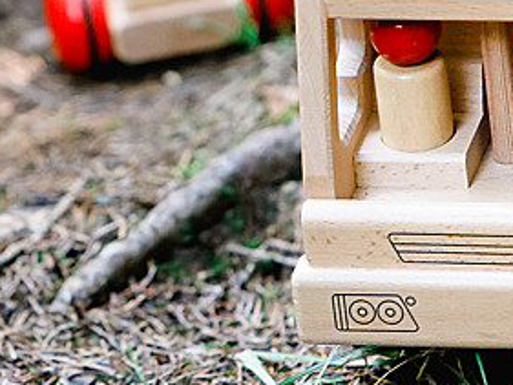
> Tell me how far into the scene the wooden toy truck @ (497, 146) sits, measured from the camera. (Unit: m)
Approx. 1.026 m
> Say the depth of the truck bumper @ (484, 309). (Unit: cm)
Approx. 98.4 cm
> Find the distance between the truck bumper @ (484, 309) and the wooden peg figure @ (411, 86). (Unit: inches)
Approx. 4.2 in
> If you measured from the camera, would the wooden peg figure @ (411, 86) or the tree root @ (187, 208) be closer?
The wooden peg figure
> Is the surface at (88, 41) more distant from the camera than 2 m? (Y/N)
N
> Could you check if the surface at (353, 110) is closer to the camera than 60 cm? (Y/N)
N
